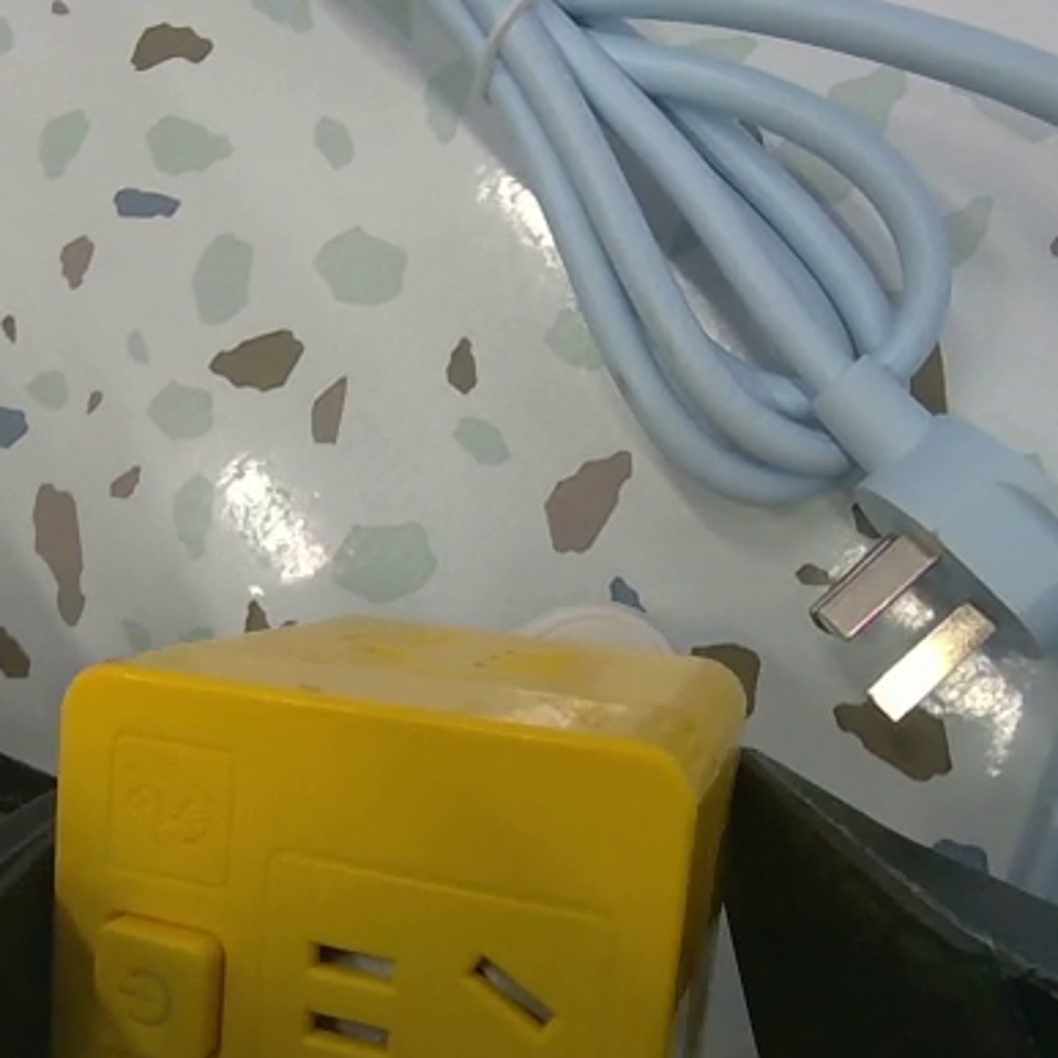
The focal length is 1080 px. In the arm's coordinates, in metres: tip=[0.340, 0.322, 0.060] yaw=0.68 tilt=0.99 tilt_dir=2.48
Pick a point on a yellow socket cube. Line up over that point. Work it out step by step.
Yellow socket cube: pixel (373, 988)
Going straight down, the gripper lands at: (435, 774)
Error right in the image ~ 0.014 m (as if seen from straight overhead; perspective puts the point's pixel left of the landing spot)
Error up in the image ~ -0.016 m
Image right, in the arm's axes = (cos(yaw), sin(yaw)) = (cos(0.68), sin(0.68)) = (0.778, 0.629)
Image up, in the arm's axes = (-sin(yaw), cos(yaw)) = (-0.629, 0.778)
Move = error right * image right + error up * image up = 0.014 * (0.778, 0.629) + (-0.016) * (-0.629, 0.778) = (0.021, -0.004) m
Goal = tip + move = (0.340, 0.322) + (0.021, -0.004) = (0.361, 0.318) m
Distance to move = sqrt(0.021**2 + (-0.004)**2) = 0.021 m
Lined up before the move (within 0.02 m)? 0.021 >= 0.02, so no
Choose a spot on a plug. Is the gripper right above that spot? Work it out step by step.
Plug: pixel (969, 586)
Going straight down, the gripper lands at: (435, 774)
Error right in the image ~ 0.071 m
Error up in the image ~ 0.026 m
Image right, in the arm's axes = (cos(yaw), sin(yaw)) = (cos(0.68), sin(0.68)) = (0.778, 0.629)
Image up, in the arm's axes = (-sin(yaw), cos(yaw)) = (-0.629, 0.778)
Move = error right * image right + error up * image up = 0.071 * (0.778, 0.629) + 0.026 * (-0.629, 0.778) = (0.039, 0.065) m
Goal = tip + move = (0.340, 0.322) + (0.039, 0.065) = (0.379, 0.387) m
Distance to move = sqrt(0.039**2 + 0.065**2) = 0.076 m
Lined up (within 0.02 m)? 0.076 >= 0.02, so no
